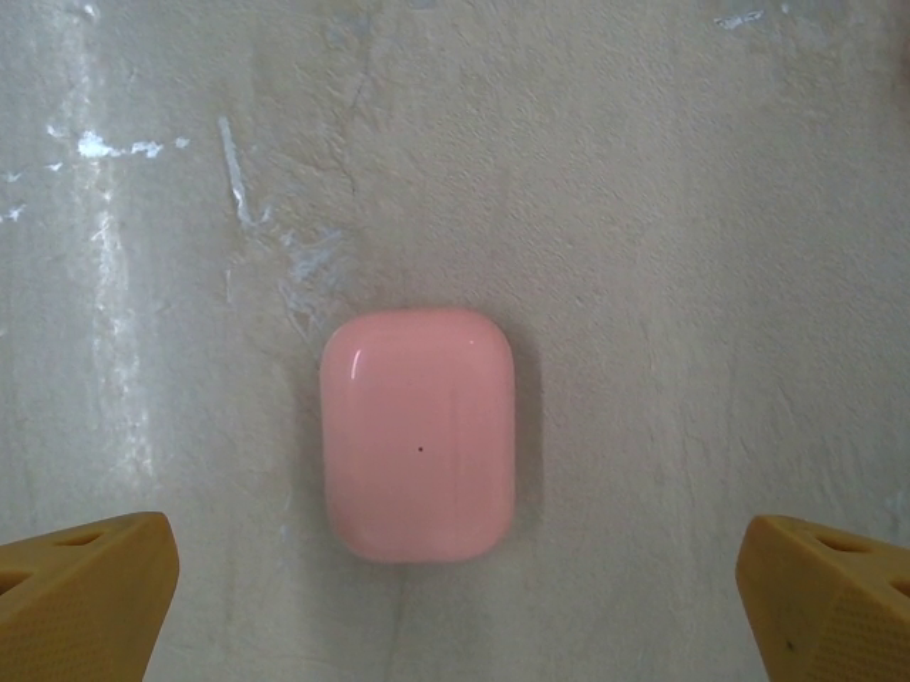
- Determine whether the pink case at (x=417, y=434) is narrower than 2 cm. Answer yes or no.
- No.
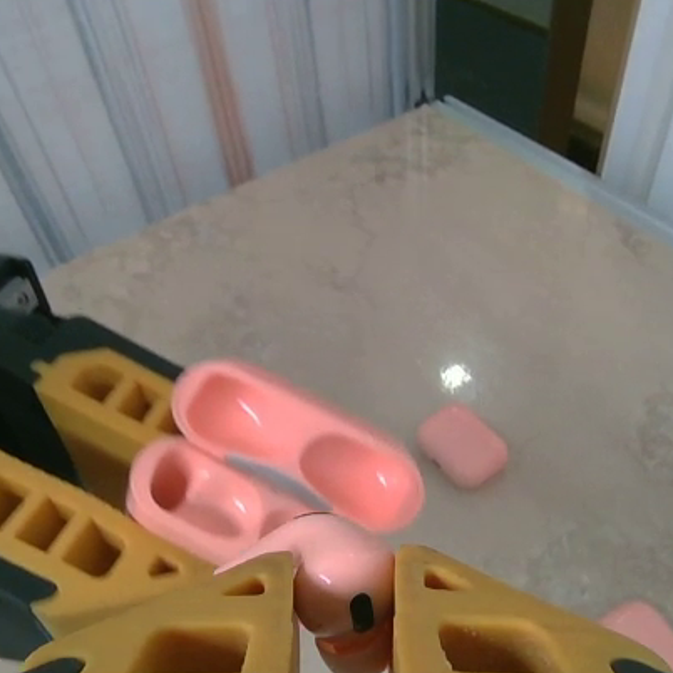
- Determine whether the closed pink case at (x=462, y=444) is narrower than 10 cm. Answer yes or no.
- Yes.
